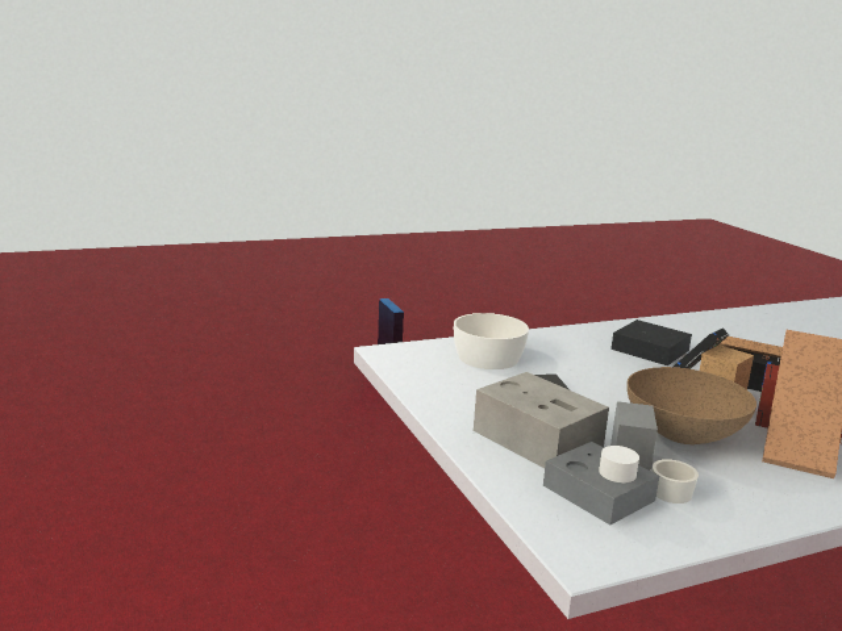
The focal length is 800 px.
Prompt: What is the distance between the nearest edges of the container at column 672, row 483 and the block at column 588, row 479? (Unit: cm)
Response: Approx. 0.6 cm

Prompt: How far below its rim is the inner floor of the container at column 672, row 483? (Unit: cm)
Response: Approx. 2.3 cm

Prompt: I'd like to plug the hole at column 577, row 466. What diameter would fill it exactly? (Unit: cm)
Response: Approx. 2.5 cm

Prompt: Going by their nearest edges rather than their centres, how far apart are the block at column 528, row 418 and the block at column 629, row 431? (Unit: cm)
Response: Approx. 0.9 cm

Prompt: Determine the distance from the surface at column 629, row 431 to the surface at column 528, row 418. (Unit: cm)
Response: Approx. 12.2 cm

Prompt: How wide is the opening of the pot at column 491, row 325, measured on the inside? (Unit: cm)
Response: Approx. 11.6 cm

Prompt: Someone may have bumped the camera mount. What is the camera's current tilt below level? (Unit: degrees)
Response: Approx. 19 deg

